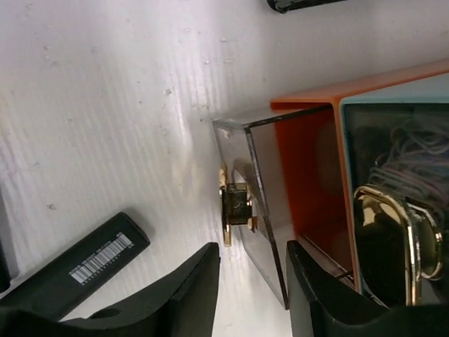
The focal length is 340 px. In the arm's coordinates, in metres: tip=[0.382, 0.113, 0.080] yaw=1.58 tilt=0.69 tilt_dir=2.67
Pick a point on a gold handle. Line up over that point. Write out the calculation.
Gold handle: at (233, 207)
Going straight down, the gripper lands at: (222, 215)
Gap right in the image ~ -0.005 m, ignoring height (the point only appears right of the landing spot because of the viewpoint)
Gap up in the image ~ 0.016 m
Image right, in the arm's axes = (cos(yaw), sin(yaw)) = (cos(1.58), sin(1.58)) = (-0.009, 1.000)
Image up, in the arm's axes = (-sin(yaw), cos(yaw)) = (-1.000, -0.009)
Move = gap right * image right + gap up * image up = -0.005 * (-0.009, 1.000) + 0.016 * (-1.000, -0.009) = (-0.016, -0.005) m
Goal = tip + move = (0.382, 0.113) + (-0.016, -0.005) = (0.366, 0.108) m
Length of the move = sqrt((-0.016)**2 + (-0.005)**2) = 0.017 m
Lined up to begin with (within 0.02 m)? 0.017 < 0.02, so yes
